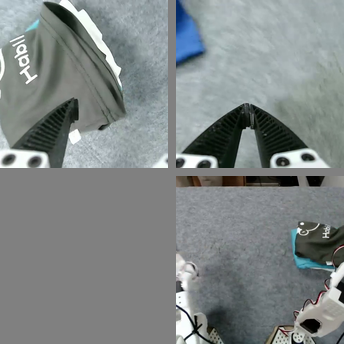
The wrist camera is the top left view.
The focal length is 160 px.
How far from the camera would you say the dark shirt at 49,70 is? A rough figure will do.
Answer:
186 mm
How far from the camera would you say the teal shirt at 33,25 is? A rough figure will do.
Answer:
211 mm
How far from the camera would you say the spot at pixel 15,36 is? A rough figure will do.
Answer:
261 mm
